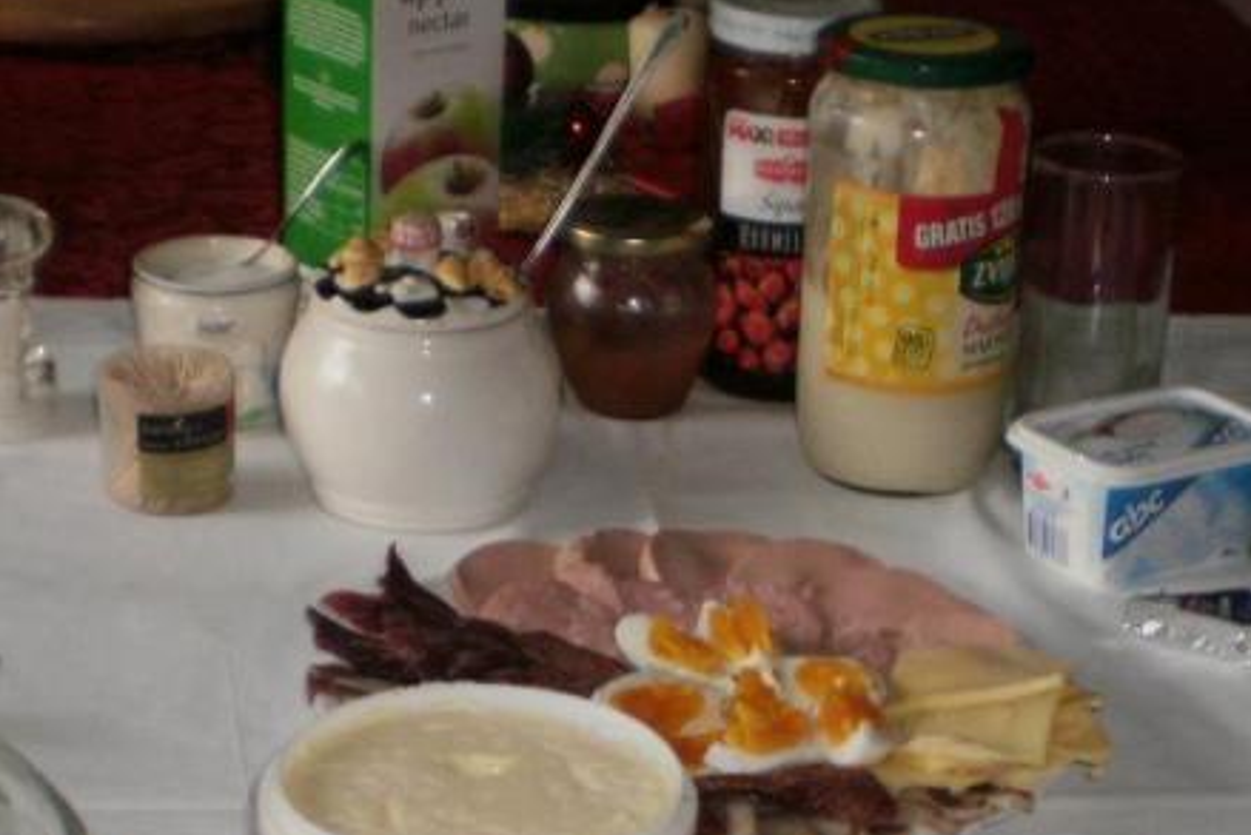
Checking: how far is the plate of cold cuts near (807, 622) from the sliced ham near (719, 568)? about 4.4 centimeters
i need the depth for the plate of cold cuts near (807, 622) about 154.7 centimeters
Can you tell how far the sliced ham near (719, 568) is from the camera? about 157.1 centimeters
